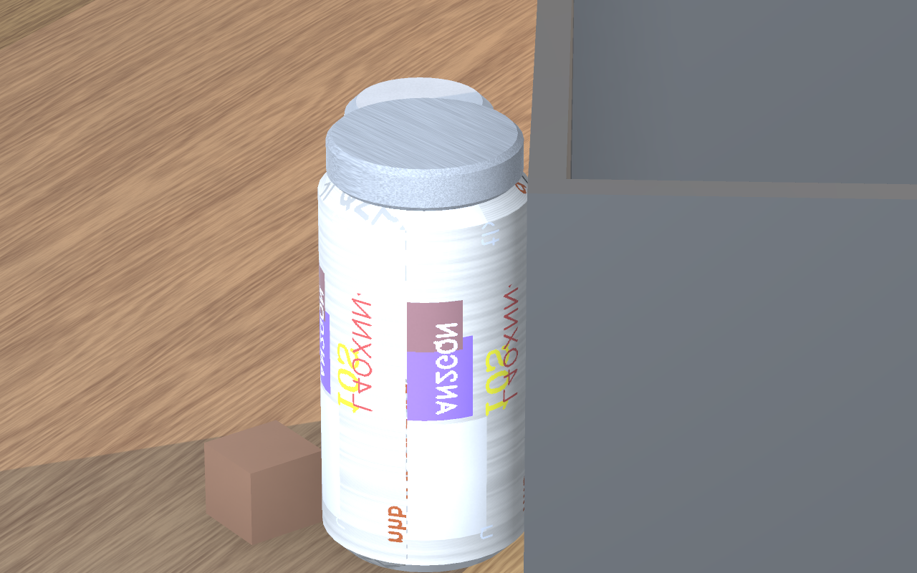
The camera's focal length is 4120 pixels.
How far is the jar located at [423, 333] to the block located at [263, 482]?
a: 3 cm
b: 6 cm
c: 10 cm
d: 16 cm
c
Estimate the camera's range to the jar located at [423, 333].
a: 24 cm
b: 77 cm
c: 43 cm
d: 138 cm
d
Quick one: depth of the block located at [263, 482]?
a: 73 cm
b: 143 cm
b
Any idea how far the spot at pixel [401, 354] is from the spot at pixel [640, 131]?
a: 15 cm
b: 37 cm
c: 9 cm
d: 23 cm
a
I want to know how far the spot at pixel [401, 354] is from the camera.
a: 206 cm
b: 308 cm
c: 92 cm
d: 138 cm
d
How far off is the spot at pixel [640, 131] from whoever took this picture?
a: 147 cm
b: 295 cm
a
